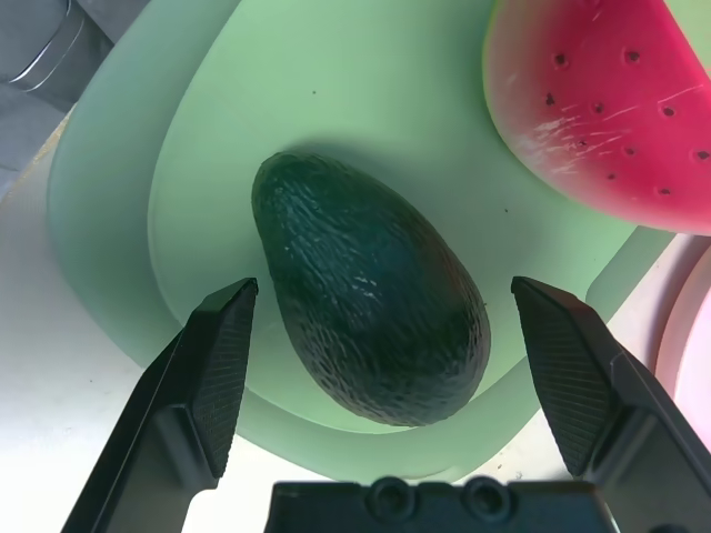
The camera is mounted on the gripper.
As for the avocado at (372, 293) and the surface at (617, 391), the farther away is the avocado at (372, 293).
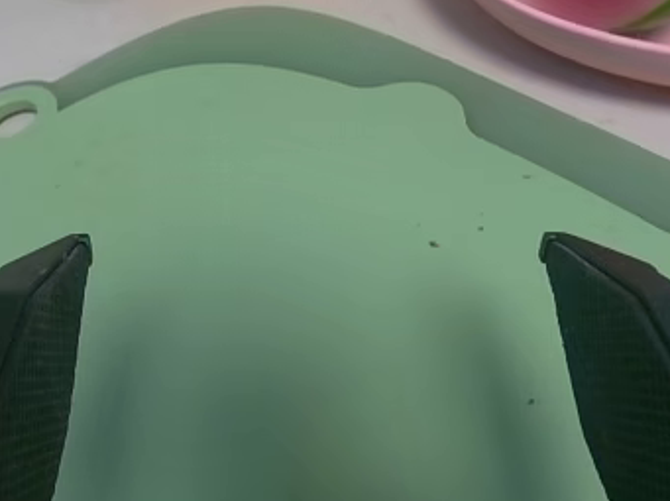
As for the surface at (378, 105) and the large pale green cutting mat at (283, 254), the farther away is the surface at (378, 105).
